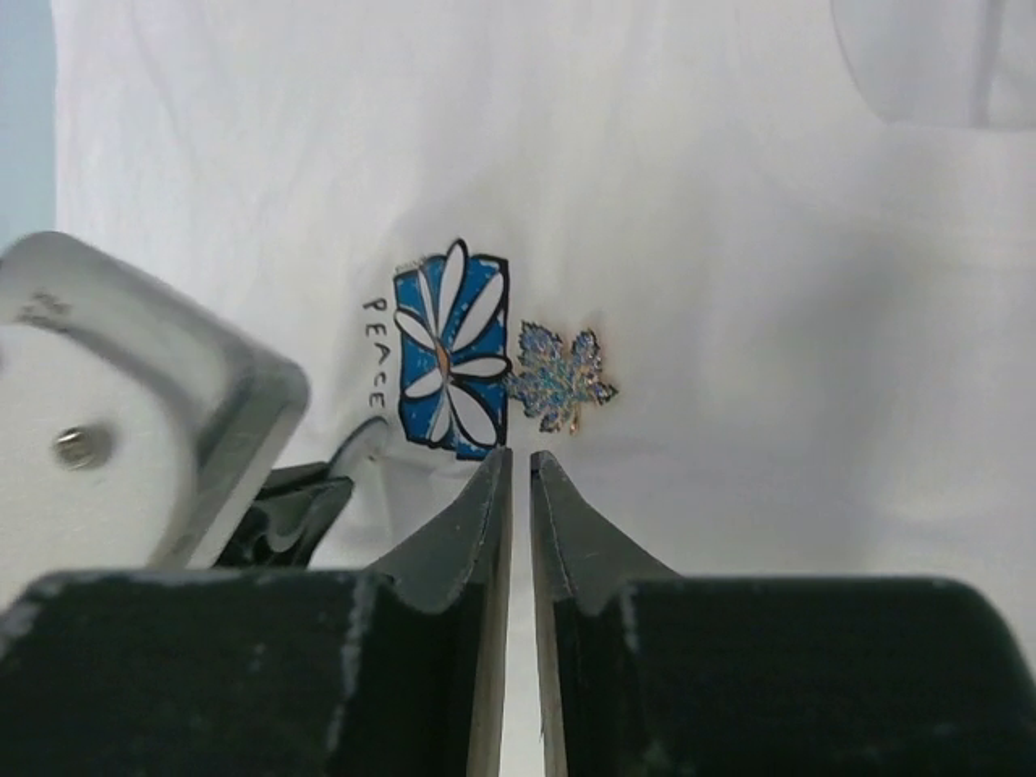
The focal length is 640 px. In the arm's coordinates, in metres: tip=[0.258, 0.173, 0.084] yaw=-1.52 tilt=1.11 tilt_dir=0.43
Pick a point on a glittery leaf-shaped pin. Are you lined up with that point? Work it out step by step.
Glittery leaf-shaped pin: at (562, 379)
Where the gripper would land, going straight down: (520, 464)
Gap right in the image ~ -0.026 m, after correcting for the viewing angle (in raw pixels, the point is right of the landing spot)
Gap up in the image ~ 0.027 m
Image right, in the arm's axes = (cos(yaw), sin(yaw)) = (cos(-1.52), sin(-1.52)) = (0.051, -0.999)
Image up, in the arm's axes = (-sin(yaw), cos(yaw)) = (0.999, 0.051)
Move = gap right * image right + gap up * image up = -0.026 * (0.051, -0.999) + 0.027 * (0.999, 0.051) = (0.026, 0.027) m
New position = tip + move = (0.258, 0.173) + (0.026, 0.027) = (0.284, 0.200) m
Length of the move = sqrt(0.026**2 + 0.027**2) = 0.037 m
Lined up (within 0.02 m)? 0.037 >= 0.02, so no
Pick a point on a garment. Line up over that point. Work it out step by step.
Garment: at (797, 267)
Where the gripper would land, going straight down: (520, 464)
Gap right in the image ~ 0.052 m
Gap up in the image ~ 0.051 m
Image right, in the arm's axes = (cos(yaw), sin(yaw)) = (cos(-1.52), sin(-1.52)) = (0.051, -0.999)
Image up, in the arm's axes = (-sin(yaw), cos(yaw)) = (0.999, 0.051)
Move = gap right * image right + gap up * image up = 0.052 * (0.051, -0.999) + 0.051 * (0.999, 0.051) = (0.054, -0.049) m
New position = tip + move = (0.258, 0.173) + (0.054, -0.049) = (0.312, 0.124) m
Length of the move = sqrt(0.054**2 + (-0.049)**2) = 0.073 m
Lined up before the move (within 0.02 m)? 0.073 >= 0.02, so no
